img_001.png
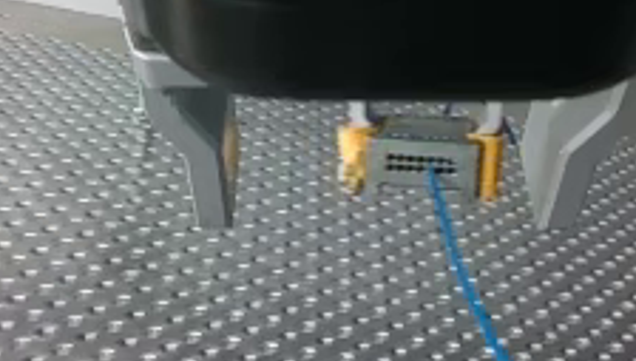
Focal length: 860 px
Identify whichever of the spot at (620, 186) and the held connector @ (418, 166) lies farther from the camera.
Looking at the spot at (620, 186) and the held connector @ (418, 166), the one further back is the spot at (620, 186).
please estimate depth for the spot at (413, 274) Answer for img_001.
Relative to the camera, the spot at (413, 274) sits at a depth of 52.6 cm.
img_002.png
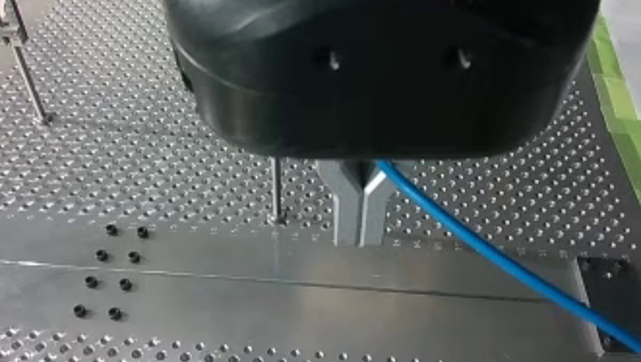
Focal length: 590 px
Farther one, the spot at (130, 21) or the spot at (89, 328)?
Looking at the spot at (130, 21) and the spot at (89, 328), the one further back is the spot at (130, 21).
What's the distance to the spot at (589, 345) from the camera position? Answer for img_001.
The distance between the lens and the spot at (589, 345) is 50.3 cm.
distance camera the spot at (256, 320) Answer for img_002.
The camera is separated from the spot at (256, 320) by 50.9 cm.
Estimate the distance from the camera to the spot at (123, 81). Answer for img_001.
Looking through the camera, the spot at (123, 81) is about 66.0 cm away.
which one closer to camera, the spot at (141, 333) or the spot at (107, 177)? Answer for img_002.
Comparing how far the spot at (141, 333) and the spot at (107, 177) are from the camera, the nearer is the spot at (141, 333).
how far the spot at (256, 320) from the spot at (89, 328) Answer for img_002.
In the real scene, the spot at (256, 320) and the spot at (89, 328) are separated by 14.1 cm, point to point.
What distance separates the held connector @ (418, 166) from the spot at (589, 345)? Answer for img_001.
Between the held connector @ (418, 166) and the spot at (589, 345), the distance is 22.2 cm.
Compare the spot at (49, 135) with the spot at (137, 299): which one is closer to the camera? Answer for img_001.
Looking at the spot at (49, 135) and the spot at (137, 299), the camera sits closer to the spot at (137, 299).
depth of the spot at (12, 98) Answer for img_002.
From the look of it, the spot at (12, 98) is 70.2 cm from the camera.
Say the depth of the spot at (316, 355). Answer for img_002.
The depth of the spot at (316, 355) is 49.3 cm.
